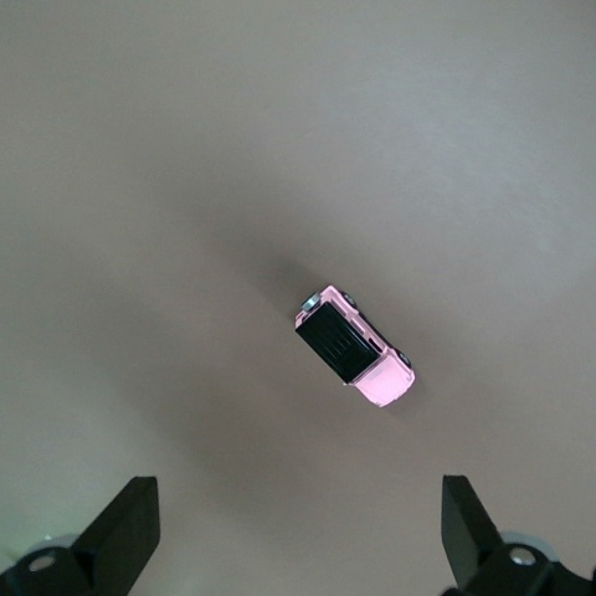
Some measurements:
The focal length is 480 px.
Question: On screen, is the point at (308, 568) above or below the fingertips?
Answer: below

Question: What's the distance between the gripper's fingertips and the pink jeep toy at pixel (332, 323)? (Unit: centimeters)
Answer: 27.1 centimeters

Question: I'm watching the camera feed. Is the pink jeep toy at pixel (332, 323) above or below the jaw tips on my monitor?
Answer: above

